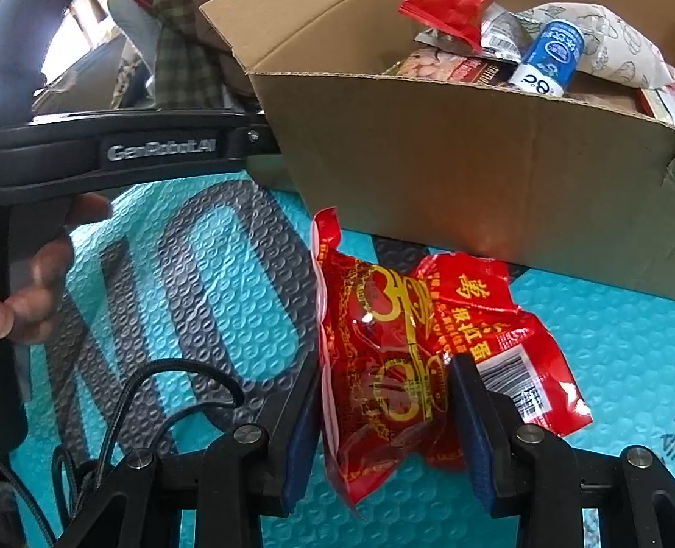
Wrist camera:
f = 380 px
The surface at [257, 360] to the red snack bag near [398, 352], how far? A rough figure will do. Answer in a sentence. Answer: Going straight from the surface at [257, 360] to the red snack bag near [398, 352] covers 73 millimeters.
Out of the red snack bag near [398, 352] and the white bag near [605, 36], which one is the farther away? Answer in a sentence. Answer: Depth comparison of the red snack bag near [398, 352] and the white bag near [605, 36]: the farther is the white bag.
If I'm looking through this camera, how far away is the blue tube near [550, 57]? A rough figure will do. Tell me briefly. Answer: The depth of the blue tube near [550, 57] is 141 millimeters.
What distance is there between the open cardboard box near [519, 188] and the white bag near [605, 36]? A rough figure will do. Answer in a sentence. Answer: Measured in 3D, the distance from the open cardboard box near [519, 188] to the white bag near [605, 36] is 148 millimeters.
